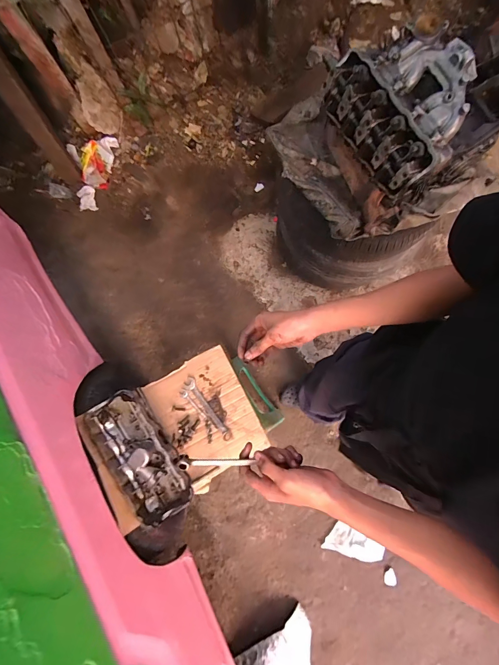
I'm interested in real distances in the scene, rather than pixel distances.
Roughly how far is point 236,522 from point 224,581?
19.7cm

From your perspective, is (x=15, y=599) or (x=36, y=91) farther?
(x=36, y=91)

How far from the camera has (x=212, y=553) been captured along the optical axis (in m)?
1.280

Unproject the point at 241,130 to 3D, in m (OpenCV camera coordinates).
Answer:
(-0.034, -0.984, 1.451)

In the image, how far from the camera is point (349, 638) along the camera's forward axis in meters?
1.217

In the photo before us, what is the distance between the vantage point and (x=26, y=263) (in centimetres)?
91.1

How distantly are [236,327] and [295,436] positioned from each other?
508 mm

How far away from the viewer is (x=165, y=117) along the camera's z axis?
1383mm

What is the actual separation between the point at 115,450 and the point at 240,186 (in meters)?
1.180

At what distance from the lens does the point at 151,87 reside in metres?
1.353

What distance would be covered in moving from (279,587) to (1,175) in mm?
2108

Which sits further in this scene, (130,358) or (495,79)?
(130,358)

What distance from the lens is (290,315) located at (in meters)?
0.500

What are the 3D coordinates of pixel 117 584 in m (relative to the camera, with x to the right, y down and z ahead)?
(-0.248, 0.476, 0.671)

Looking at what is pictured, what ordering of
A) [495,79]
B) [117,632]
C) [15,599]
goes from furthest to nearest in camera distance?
[495,79], [117,632], [15,599]

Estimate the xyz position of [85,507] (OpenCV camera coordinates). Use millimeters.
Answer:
(-330, 348, 703)

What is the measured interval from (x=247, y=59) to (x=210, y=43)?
0.611ft

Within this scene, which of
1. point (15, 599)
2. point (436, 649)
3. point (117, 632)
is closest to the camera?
point (15, 599)

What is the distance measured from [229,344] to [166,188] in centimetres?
77.3

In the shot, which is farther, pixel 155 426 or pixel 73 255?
pixel 73 255

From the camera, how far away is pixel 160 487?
2.878ft

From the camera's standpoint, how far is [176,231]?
1.434 meters

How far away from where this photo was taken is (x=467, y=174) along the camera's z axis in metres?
0.836
